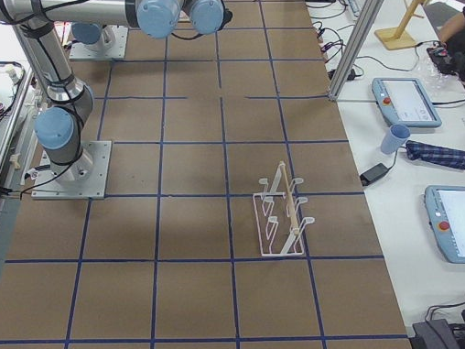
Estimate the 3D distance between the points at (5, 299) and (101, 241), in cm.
32.2
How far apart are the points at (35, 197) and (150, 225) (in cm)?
42.5
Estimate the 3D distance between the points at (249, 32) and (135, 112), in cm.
73.8
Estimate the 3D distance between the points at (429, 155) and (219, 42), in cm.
102.8
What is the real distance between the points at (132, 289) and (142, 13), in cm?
72.1
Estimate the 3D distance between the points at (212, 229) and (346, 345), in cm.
50.8
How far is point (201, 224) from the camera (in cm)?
112.3
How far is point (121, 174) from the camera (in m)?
1.227
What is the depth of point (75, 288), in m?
1.019
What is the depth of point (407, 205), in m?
1.242
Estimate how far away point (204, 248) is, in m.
1.082
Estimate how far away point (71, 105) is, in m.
1.078
